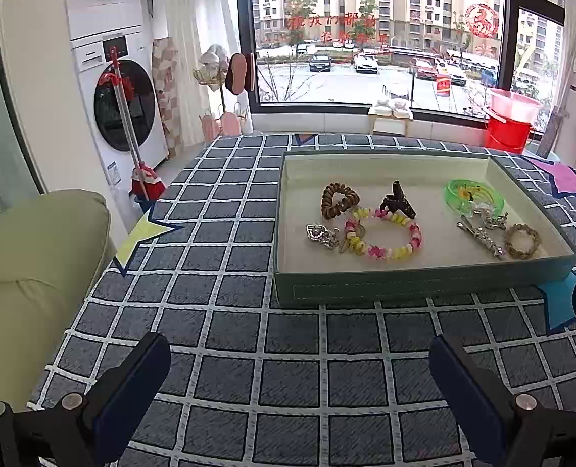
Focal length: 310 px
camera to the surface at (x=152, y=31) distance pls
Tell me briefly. The surface at (x=152, y=31) sits 1.55 m from the camera.
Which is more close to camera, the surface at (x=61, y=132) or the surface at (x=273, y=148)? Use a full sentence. The surface at (x=61, y=132) and the surface at (x=273, y=148) differ in depth, and the closer of them is the surface at (x=273, y=148).
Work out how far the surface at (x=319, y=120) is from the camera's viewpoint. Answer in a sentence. The distance between the camera and the surface at (x=319, y=120) comes out to 2.01 m.
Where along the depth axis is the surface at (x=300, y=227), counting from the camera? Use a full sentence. From where the picture was taken, the surface at (x=300, y=227) is about 0.30 m away.
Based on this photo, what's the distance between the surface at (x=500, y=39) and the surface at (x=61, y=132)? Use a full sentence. The direct distance between the surface at (x=500, y=39) and the surface at (x=61, y=132) works out to 2.42 m.
